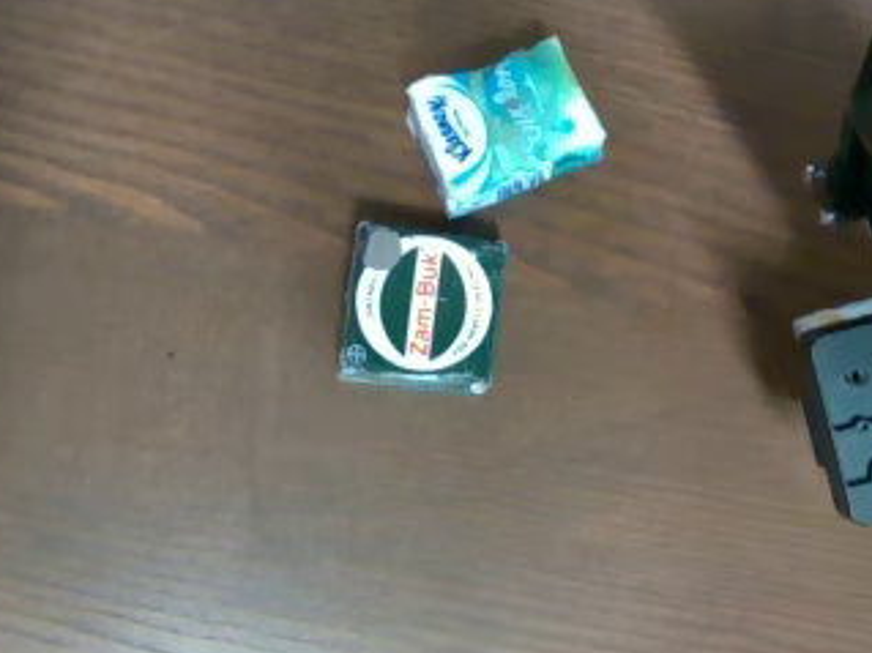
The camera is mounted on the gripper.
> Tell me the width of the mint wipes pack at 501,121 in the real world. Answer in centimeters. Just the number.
6.9
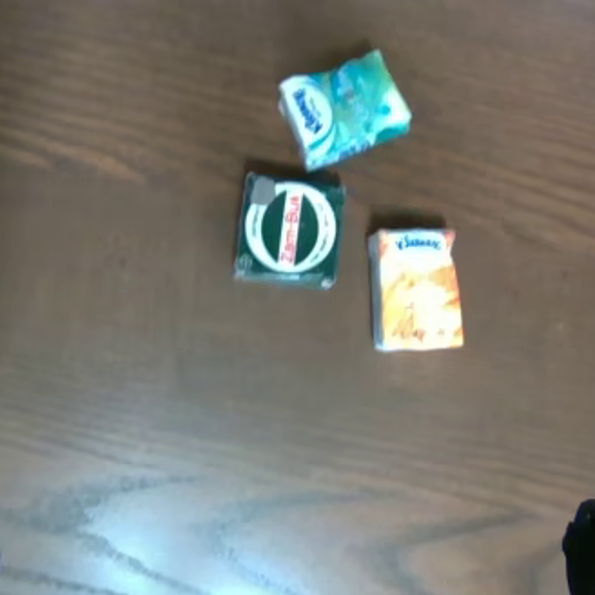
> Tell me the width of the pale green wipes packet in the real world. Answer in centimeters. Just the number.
7.0
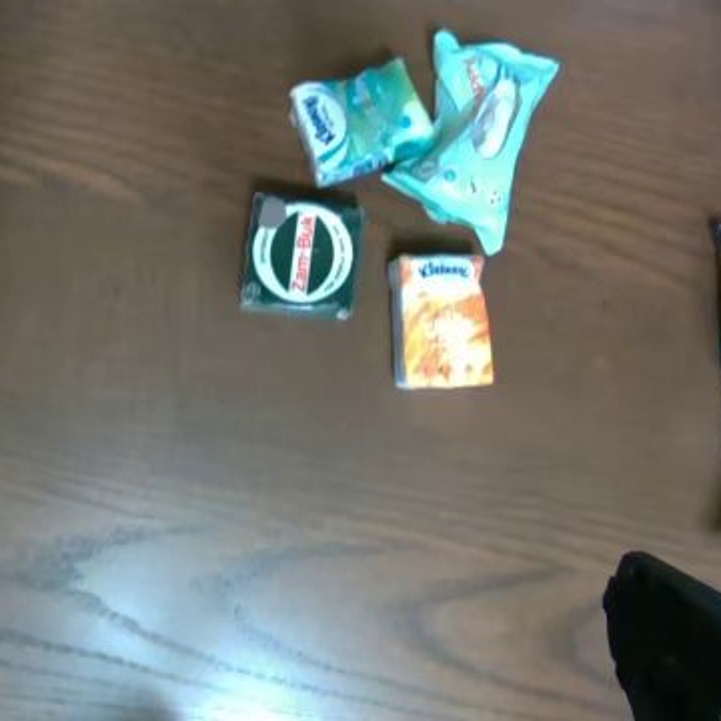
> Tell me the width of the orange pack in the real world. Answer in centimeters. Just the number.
5.3
